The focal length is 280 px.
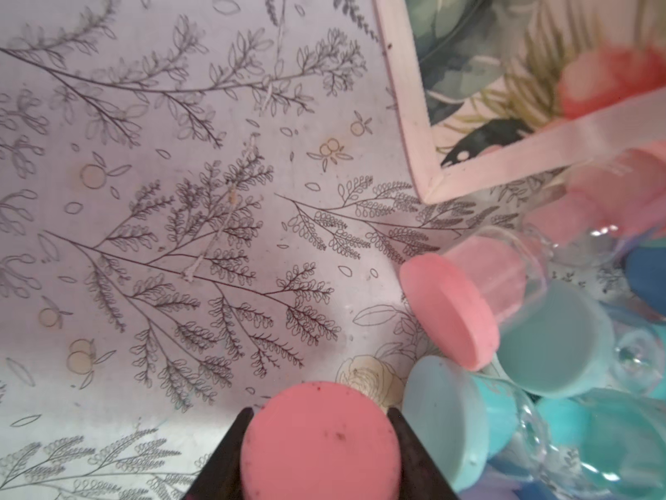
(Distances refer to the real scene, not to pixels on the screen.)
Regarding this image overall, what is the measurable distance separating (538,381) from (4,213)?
8.34 inches

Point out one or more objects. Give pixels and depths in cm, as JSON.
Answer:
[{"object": "pink hourglass", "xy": [322, 451], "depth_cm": 6.9}]

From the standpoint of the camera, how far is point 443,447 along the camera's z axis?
3.98 inches

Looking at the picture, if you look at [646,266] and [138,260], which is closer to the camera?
[138,260]

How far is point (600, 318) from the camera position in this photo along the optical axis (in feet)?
0.339

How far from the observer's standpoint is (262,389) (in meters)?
0.118

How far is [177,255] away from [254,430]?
7.2 centimetres

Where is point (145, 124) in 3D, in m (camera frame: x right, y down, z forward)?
(-0.074, -0.046, 0.108)

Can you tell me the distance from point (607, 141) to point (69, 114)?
185mm

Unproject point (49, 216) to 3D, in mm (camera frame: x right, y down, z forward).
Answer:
(-109, -12, 103)

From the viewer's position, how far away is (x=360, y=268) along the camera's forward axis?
0.124 m

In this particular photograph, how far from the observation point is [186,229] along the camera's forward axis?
0.112 meters

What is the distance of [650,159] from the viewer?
0.339 feet

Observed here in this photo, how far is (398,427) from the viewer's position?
8.1 cm

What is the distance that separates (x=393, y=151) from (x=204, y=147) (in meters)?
0.079

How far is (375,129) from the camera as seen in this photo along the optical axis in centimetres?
12.4

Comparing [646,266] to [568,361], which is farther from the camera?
[646,266]
